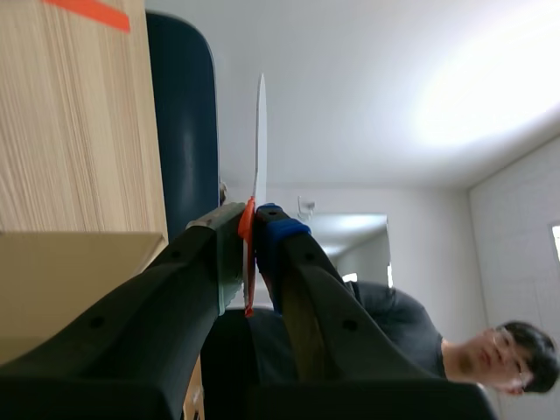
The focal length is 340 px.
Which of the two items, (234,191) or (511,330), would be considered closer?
(511,330)

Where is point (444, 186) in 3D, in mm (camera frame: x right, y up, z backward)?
(1238, 165, -2661)

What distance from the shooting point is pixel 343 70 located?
1.483 metres

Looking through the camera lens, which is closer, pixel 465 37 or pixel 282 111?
pixel 465 37

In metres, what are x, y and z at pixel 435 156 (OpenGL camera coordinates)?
(0.965, 0.333, -2.196)

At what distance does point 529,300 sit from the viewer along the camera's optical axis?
207.4 centimetres

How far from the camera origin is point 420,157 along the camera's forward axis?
2.227 metres

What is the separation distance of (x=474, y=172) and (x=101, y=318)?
2.735 m

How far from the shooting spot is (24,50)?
0.235 m

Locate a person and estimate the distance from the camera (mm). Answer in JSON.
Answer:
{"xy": [490, 351], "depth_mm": 904}

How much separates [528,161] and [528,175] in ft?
0.289

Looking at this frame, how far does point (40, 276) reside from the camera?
175 mm

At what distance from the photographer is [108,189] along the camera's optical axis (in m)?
0.359

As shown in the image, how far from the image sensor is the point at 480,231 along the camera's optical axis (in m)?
2.536

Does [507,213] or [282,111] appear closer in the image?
[282,111]

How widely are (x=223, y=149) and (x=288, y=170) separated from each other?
503 mm

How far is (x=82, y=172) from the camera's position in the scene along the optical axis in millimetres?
308

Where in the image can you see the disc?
[261, 131]

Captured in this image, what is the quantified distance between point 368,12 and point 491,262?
1.994m
